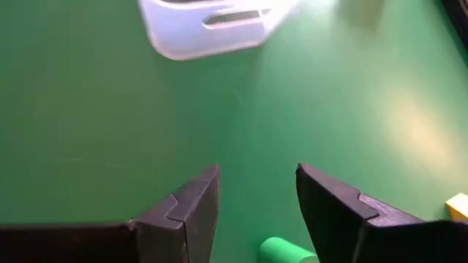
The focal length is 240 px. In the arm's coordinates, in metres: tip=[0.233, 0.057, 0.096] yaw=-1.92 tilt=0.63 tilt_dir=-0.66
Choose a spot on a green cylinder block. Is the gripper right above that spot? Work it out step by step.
Green cylinder block: pixel (284, 250)
Going straight down, the gripper lands at: (224, 181)
Error right in the picture ≈ 0.044 m
Error up in the picture ≈ -0.054 m
Picture right, in the arm's axes = (cos(yaw), sin(yaw)) = (cos(-1.92), sin(-1.92)) = (-0.342, -0.940)
Picture up, in the arm's axes = (-sin(yaw), cos(yaw)) = (0.940, -0.342)
Move = error right × picture right + error up × picture up = 0.044 × (-0.342, -0.940) + (-0.054) × (0.940, -0.342) = (-0.066, -0.023) m
Goal = tip + move = (0.233, 0.057) + (-0.066, -0.023) = (0.167, 0.034) m
Distance to move = √((-0.066)² + (-0.023)²) = 0.070 m
Lined up (within 0.02 m)? 0.070 ≥ 0.02, so no
